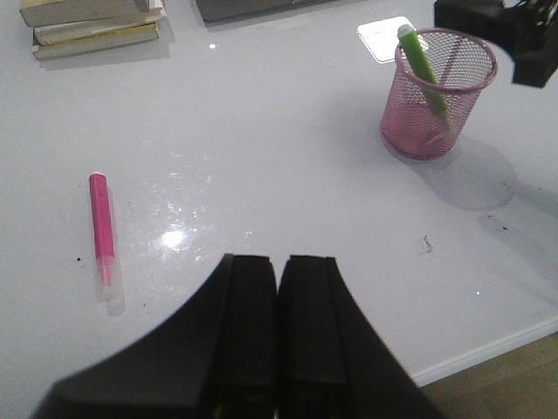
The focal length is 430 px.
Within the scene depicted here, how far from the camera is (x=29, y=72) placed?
1.722ft

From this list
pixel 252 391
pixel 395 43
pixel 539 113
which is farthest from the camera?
pixel 395 43

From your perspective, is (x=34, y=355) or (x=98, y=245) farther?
(x=98, y=245)

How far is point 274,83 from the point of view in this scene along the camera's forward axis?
20.14 inches

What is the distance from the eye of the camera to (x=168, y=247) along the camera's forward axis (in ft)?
1.273

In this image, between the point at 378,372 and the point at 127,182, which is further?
the point at 127,182

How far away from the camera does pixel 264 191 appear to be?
42.3cm

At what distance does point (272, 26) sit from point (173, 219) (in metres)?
0.311

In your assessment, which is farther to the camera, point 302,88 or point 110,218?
point 302,88

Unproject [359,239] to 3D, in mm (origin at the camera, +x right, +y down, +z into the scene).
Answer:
(73, 43, 392)

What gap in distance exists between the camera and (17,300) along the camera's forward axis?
1.183 feet

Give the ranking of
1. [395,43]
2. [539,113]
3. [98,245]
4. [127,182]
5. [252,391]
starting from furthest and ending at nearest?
[395,43]
[539,113]
[127,182]
[98,245]
[252,391]

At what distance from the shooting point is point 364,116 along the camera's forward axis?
0.480 meters

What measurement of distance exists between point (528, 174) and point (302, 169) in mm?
225

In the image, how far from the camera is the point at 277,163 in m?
0.442

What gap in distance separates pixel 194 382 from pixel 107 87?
504 millimetres

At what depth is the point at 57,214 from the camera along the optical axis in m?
0.409

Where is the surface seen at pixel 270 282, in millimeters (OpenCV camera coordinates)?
(-2, 22, 103)

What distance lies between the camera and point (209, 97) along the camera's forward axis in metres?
0.499

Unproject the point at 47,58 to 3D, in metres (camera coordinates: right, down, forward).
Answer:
(-0.287, -0.164, 0.537)

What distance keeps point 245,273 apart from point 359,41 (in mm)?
509

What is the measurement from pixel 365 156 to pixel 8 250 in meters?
0.349

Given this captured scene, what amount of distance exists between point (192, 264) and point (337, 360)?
1.035ft
